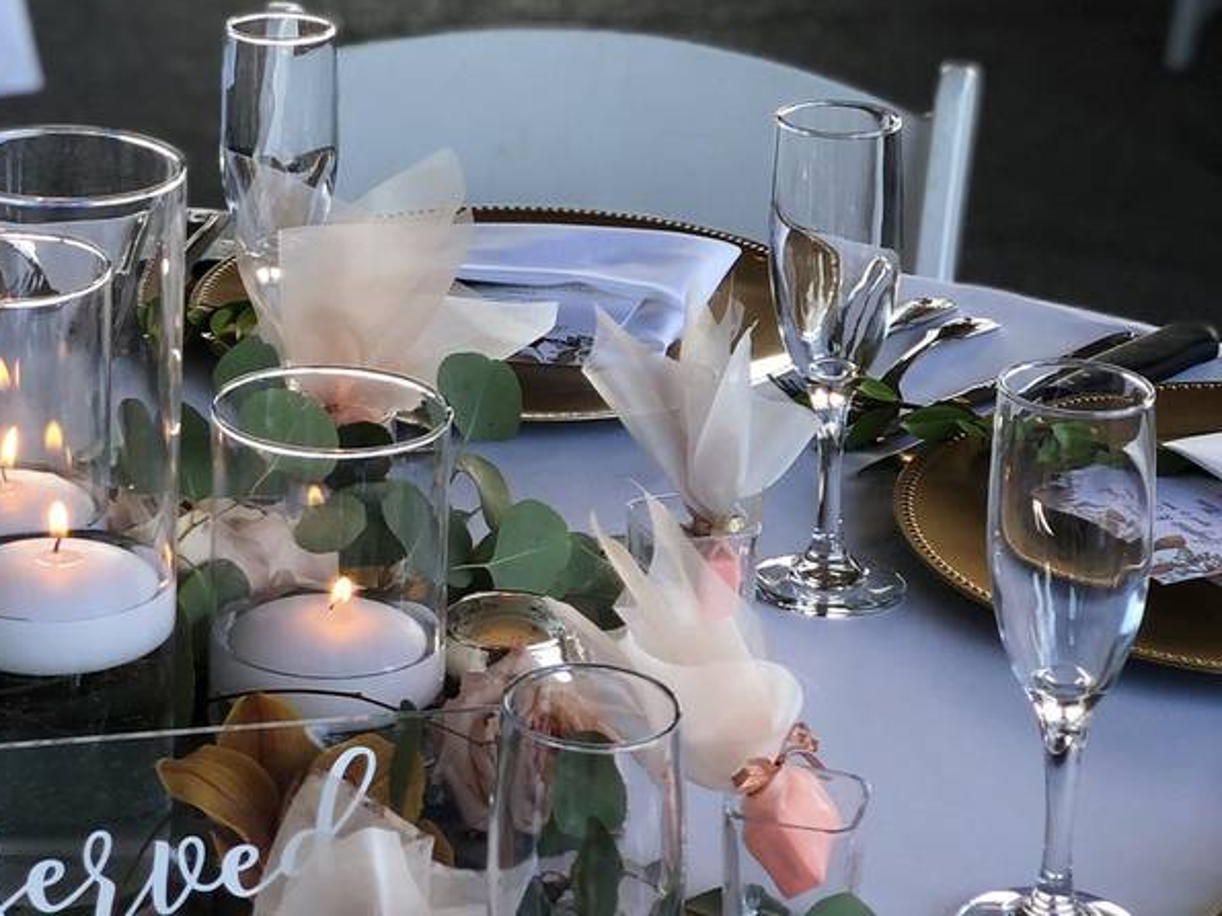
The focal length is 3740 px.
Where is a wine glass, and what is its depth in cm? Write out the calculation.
Position in the image: (834, 319)
Endpoints: (826, 615), (838, 101)
Size in pixels = √((838 - 826)² + (615 - 101)²) = 514 px
Physical size ≈ 23.5 cm
Depth = focal length · physical size / size in pixels = 3740 · 23.5 / 514 = 171.0 cm
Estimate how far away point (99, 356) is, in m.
1.423
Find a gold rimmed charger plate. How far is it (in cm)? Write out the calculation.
Position in the image: (567, 378)
Endpoints: (194, 313), (769, 300)
Size in pixels = √((769 - 194)² + (313 - 300)²) = 575 px
Physical size ≈ 30.0 cm
Depth = focal length · physical size / size in pixels = 3740 · 30.0 / 575 = 195.1 cm
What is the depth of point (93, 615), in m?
1.391
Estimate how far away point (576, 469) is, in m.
1.821
